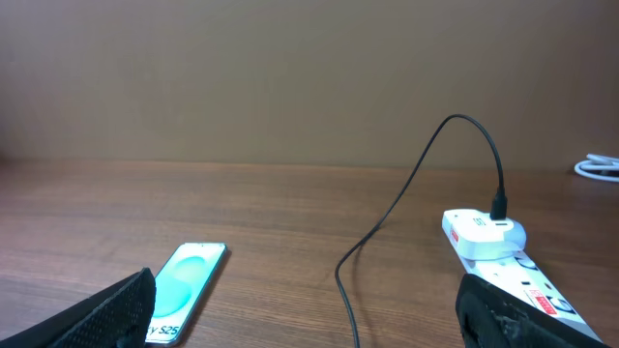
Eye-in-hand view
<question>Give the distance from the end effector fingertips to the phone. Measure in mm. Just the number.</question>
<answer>320</answer>
